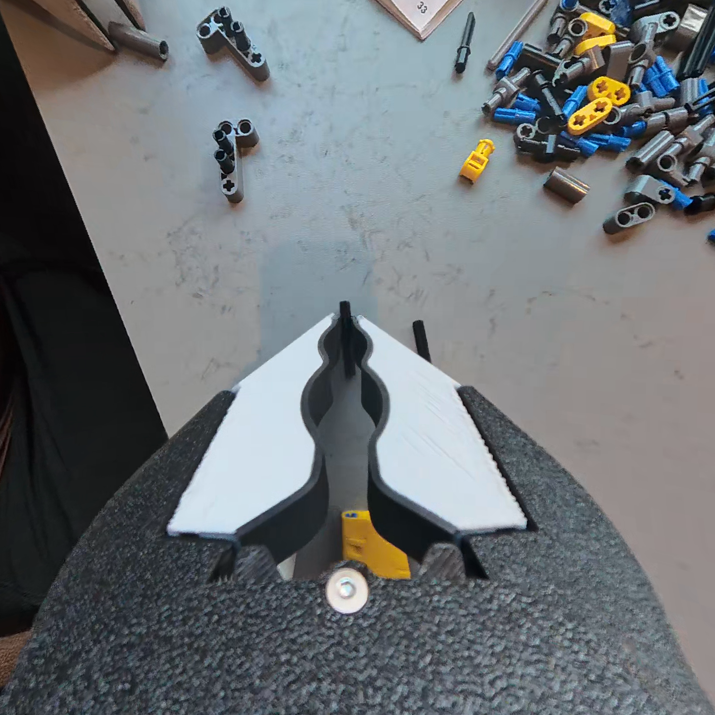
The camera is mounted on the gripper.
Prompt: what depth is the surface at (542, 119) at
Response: 153 millimetres

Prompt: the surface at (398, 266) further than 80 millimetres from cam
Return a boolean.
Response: True

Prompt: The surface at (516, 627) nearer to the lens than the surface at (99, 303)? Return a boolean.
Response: True

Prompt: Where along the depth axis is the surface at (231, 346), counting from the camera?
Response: 155 millimetres

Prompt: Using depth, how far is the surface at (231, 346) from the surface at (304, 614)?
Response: 123 millimetres

